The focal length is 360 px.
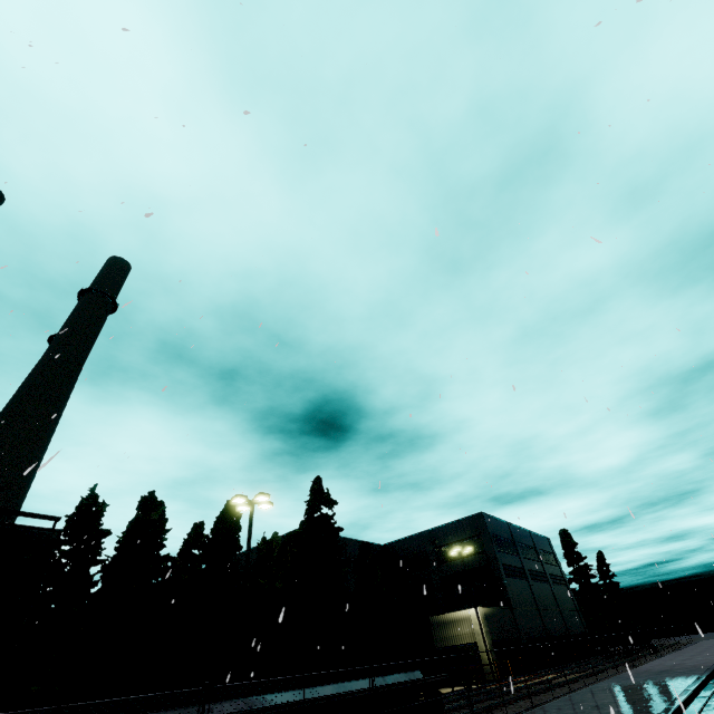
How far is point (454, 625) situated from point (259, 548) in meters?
20.5

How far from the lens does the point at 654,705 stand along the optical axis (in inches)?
487

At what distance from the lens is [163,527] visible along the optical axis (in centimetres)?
3381

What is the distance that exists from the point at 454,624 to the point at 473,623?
211 cm

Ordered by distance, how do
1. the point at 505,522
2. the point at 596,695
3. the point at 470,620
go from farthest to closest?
the point at 505,522 → the point at 470,620 → the point at 596,695

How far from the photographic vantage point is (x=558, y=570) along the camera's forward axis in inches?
2190

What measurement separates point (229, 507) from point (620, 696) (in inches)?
1205

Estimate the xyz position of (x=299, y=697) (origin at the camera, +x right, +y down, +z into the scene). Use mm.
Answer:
(-1588, 9420, 9867)

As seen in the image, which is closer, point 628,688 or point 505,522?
point 628,688

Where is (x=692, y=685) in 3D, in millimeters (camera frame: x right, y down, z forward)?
(14284, 13999, 15211)

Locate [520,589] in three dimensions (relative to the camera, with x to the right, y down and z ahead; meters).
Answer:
(19.40, 27.61, 42.38)

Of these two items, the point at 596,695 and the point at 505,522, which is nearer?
the point at 596,695

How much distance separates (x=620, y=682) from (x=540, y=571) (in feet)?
114

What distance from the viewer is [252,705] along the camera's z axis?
8.98 meters

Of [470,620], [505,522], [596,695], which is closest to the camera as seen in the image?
[596,695]

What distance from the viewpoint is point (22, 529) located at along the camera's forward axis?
7395 mm

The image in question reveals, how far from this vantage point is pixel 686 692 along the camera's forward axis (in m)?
13.9

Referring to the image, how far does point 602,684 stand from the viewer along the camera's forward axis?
19.5 m

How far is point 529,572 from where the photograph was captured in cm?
4681

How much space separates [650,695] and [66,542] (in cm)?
4373

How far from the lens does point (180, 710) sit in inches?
316

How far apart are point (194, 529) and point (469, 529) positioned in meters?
34.1
